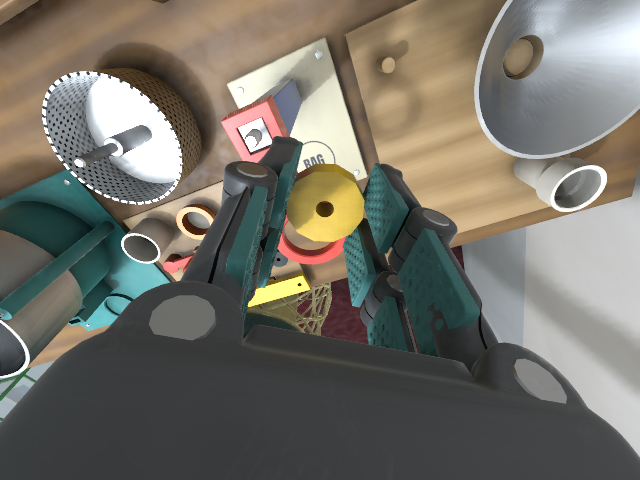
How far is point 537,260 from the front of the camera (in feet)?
2.432

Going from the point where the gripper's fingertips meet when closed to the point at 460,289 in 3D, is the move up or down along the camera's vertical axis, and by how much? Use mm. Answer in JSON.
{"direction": "down", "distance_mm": 22}

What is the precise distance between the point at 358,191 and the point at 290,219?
0.116 ft

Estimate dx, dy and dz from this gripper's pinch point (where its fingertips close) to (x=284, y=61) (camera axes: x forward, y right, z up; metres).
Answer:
(0.177, -0.041, 0.184)

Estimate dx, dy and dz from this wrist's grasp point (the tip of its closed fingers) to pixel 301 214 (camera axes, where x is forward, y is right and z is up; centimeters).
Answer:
(0.7, -1.1, 0.2)

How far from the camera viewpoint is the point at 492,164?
14.70 inches

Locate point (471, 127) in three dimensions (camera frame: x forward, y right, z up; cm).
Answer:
(34.7, 18.7, 13.9)

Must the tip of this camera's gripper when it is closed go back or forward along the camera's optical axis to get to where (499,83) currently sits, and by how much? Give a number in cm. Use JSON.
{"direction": "forward", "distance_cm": 13.8}

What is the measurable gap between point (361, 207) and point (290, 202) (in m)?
0.034

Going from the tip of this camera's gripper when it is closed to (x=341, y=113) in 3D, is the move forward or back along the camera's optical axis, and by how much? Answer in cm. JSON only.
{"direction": "forward", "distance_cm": 20.6}

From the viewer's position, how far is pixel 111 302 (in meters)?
0.521

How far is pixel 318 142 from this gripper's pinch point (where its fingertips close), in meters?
0.251

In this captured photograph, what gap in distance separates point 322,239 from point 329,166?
1.43 inches

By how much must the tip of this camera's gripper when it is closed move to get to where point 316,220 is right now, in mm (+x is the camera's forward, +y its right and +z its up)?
(9, -4, -1)

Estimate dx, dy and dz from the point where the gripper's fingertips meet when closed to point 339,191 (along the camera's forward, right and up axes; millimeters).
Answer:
(0, 7, 11)

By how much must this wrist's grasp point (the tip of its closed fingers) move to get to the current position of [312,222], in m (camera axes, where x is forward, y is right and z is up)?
(0.009, -0.006, -0.002)

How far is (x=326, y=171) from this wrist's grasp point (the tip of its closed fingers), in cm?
2.0

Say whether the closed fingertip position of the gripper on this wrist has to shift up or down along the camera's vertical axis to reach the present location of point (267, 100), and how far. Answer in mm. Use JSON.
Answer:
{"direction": "up", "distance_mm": 67}

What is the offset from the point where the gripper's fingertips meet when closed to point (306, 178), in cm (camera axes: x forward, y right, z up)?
(-0.3, -0.8, 1.7)

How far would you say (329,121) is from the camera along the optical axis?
1.115ft
